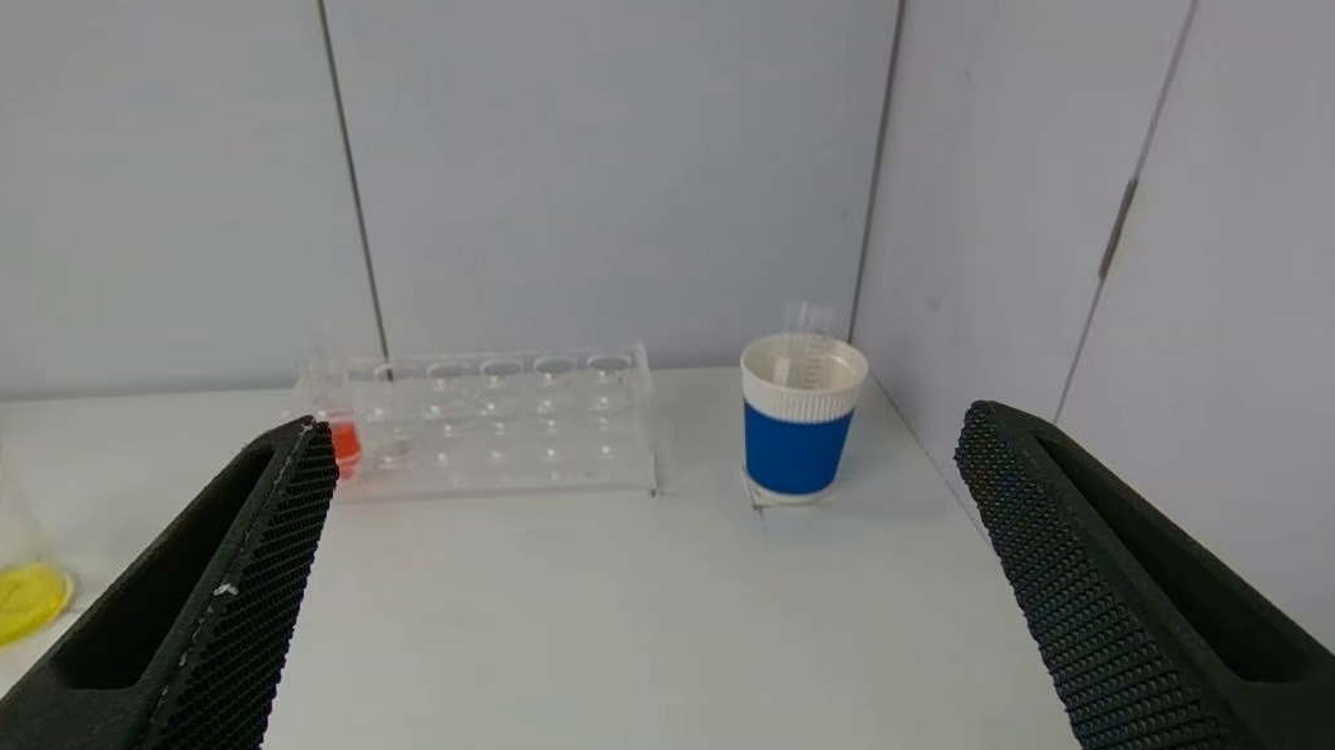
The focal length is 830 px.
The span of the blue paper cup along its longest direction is 0.106 meters.
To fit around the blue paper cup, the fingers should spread 0.064 meters.
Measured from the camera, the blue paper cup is 0.490 meters away.
